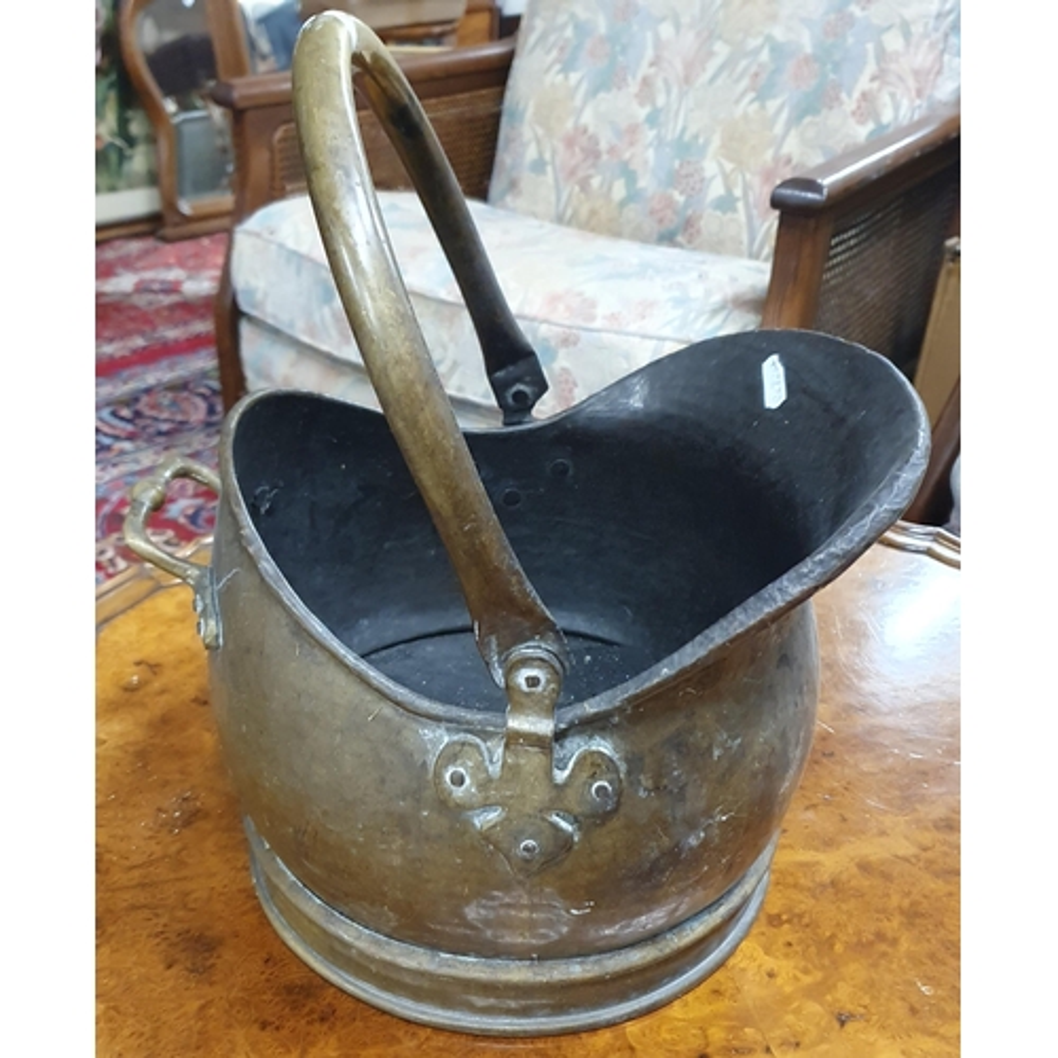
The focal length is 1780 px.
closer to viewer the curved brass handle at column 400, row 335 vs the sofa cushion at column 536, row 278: the curved brass handle
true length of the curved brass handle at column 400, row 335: 30.1 centimetres
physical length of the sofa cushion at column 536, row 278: 46.6 centimetres
